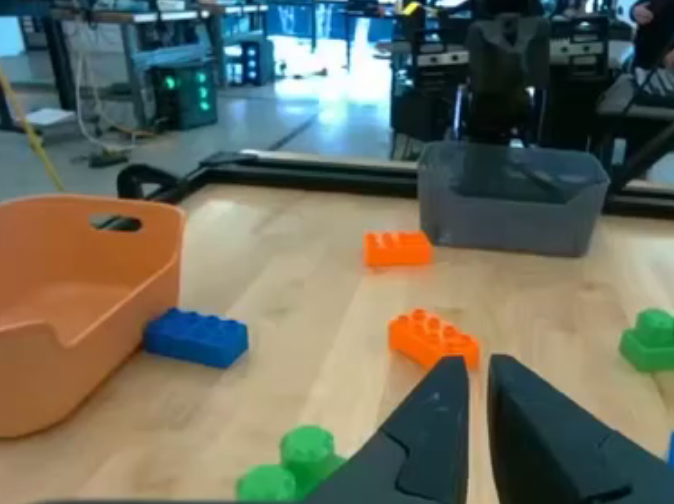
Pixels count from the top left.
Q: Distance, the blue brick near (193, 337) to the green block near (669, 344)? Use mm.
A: 337
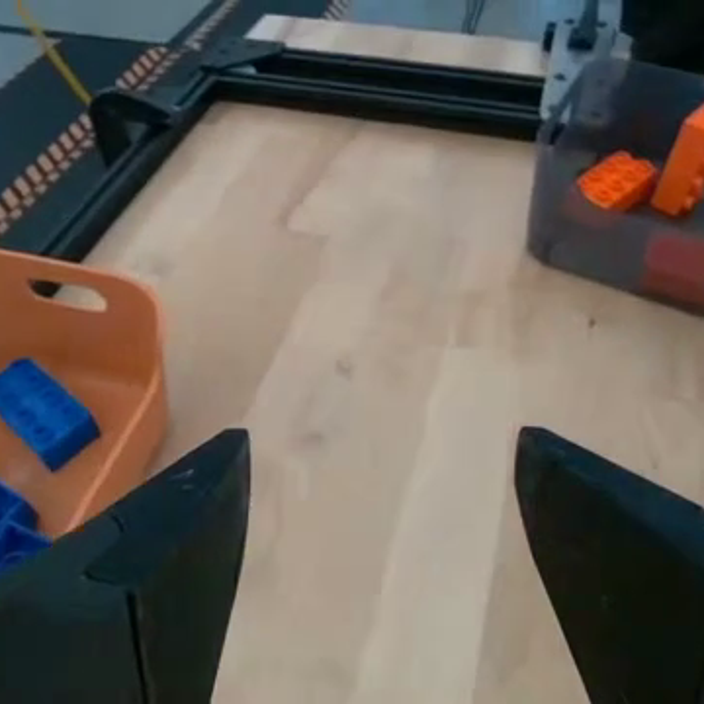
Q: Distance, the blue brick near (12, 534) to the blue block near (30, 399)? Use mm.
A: 78
